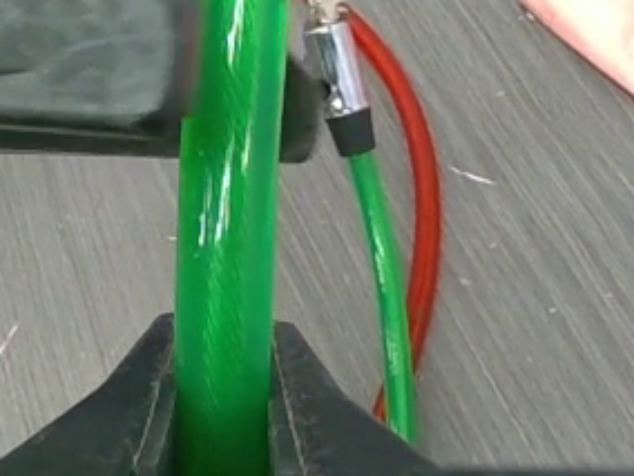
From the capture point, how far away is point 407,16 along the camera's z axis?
522mm

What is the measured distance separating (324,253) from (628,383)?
153 millimetres

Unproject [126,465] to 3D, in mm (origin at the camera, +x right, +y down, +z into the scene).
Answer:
(-18, 22, 83)

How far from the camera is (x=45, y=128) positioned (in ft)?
0.244

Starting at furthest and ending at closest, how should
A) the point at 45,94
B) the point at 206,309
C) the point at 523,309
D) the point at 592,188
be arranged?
the point at 592,188 → the point at 523,309 → the point at 206,309 → the point at 45,94

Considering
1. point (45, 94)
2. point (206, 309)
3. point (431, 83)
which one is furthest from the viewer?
point (431, 83)

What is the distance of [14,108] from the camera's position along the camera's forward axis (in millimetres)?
73

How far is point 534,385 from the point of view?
0.408m

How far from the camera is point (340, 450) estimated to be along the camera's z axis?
0.089 meters

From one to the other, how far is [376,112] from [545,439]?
0.644ft

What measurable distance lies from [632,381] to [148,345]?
32.8cm

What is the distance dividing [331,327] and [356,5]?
209mm

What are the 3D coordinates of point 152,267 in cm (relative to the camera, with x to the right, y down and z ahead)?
(-8.6, 1.5, 45.2)

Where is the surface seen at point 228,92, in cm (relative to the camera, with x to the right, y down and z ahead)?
(-1.0, -1.7, 10.2)

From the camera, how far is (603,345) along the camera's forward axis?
415 mm

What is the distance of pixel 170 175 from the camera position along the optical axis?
1.573 ft

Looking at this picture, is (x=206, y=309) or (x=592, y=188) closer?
(x=206, y=309)

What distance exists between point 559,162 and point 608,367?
0.113 meters

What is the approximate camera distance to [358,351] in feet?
1.384

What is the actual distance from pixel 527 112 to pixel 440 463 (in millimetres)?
197

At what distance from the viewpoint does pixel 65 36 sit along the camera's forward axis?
0.239 ft

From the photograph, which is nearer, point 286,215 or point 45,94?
point 45,94

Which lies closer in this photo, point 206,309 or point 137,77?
point 137,77
